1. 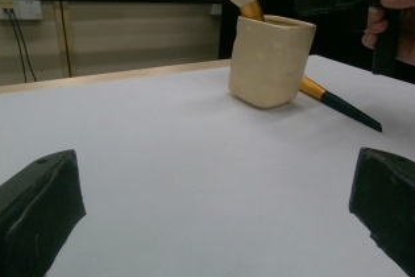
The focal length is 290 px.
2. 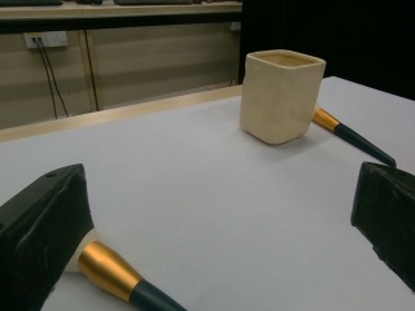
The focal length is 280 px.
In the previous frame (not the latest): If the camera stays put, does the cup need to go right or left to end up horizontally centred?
left
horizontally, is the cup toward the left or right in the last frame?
right
